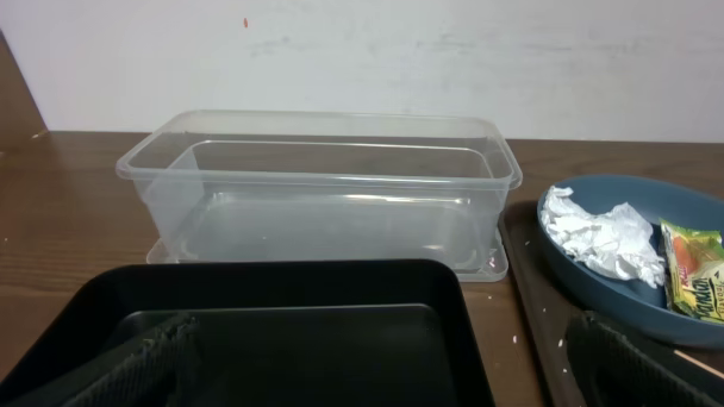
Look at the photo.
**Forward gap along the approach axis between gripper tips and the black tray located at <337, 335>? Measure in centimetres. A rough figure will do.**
Approx. 15 cm.

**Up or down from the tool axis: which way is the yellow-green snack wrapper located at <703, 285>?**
Down.

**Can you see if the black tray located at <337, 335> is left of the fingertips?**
Yes.

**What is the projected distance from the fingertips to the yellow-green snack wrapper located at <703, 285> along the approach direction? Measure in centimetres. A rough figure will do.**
Approx. 18 cm.

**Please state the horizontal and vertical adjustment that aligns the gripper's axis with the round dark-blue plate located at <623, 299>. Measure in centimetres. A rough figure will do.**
Right by 17 cm; down by 12 cm.

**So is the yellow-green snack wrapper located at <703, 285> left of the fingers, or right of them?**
Right.

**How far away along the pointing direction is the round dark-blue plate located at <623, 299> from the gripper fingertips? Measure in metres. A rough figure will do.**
Approx. 0.15 m.

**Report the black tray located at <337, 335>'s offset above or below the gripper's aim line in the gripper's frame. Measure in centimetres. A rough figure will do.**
Down by 15 cm.

